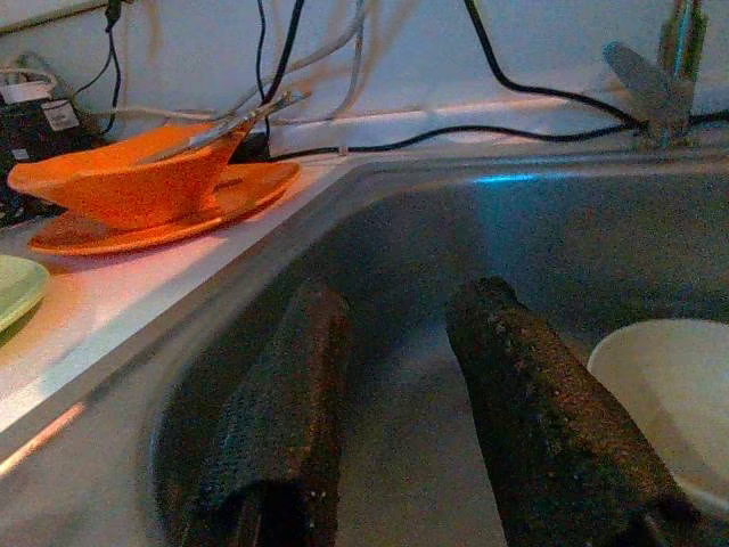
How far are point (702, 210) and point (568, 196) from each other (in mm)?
86

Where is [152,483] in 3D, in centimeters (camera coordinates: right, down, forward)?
(-6.8, 6.9, 14.6)

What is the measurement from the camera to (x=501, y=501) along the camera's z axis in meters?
0.071

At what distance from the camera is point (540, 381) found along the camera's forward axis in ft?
0.214

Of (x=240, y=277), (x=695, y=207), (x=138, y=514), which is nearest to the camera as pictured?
(x=138, y=514)

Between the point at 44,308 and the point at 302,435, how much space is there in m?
0.281

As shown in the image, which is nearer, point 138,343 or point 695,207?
point 138,343

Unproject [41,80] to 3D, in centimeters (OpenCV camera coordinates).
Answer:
(-43.2, -25.3, 61.4)

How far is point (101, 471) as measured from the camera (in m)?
0.151

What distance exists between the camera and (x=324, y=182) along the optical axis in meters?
0.414

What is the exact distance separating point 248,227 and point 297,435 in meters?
0.302

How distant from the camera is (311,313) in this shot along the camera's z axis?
82mm

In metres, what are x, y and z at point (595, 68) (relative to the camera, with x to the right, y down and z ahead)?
(0.190, -0.164, 0.373)

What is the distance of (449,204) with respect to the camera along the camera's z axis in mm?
372

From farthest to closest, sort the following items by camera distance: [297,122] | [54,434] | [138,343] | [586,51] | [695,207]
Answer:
1. [297,122]
2. [586,51]
3. [695,207]
4. [138,343]
5. [54,434]

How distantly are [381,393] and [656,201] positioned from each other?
24.6cm

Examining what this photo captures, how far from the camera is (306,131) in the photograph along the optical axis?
505 millimetres

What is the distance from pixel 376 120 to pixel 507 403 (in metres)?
0.435

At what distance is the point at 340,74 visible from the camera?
1.527 ft

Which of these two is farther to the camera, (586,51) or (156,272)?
(586,51)

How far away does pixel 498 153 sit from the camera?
0.401 m

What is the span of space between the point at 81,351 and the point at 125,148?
28.4 cm

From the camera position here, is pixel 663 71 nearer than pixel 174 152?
Yes
